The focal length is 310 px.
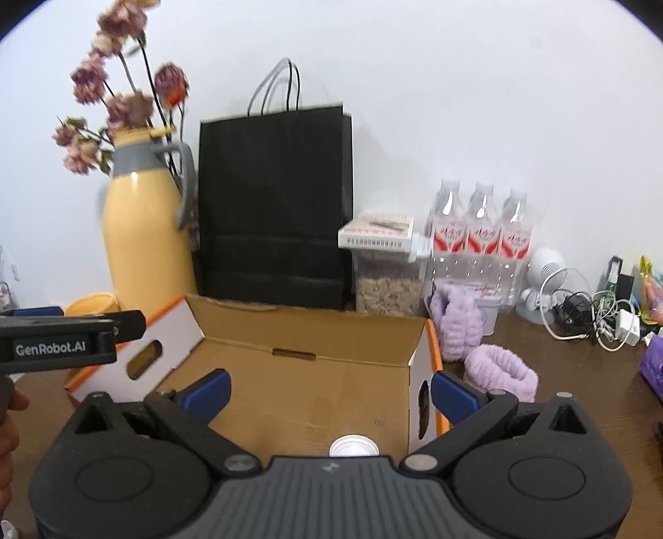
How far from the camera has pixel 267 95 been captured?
475mm

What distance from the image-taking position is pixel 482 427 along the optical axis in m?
0.07

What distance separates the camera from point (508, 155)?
1.442ft

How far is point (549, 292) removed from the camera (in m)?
0.47

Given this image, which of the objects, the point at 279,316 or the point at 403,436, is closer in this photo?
the point at 403,436

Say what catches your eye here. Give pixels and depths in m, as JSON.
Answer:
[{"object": "white cap", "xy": [353, 447], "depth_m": 0.241}]

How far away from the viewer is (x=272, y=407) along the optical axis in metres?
0.31

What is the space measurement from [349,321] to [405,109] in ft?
1.24

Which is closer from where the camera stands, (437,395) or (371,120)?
(437,395)

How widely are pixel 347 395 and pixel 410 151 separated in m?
0.41

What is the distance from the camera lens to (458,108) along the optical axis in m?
0.43

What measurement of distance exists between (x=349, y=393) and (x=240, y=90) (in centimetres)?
56.1

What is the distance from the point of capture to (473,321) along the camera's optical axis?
0.35 metres

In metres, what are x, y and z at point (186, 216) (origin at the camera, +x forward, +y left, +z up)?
(0.383, 0.203, 0.115)

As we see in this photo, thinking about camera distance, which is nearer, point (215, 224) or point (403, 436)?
point (403, 436)

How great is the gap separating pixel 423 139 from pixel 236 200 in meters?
0.33

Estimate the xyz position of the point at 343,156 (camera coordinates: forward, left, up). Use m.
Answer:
(0.398, -0.016, 0.198)

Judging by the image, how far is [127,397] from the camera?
27.1cm
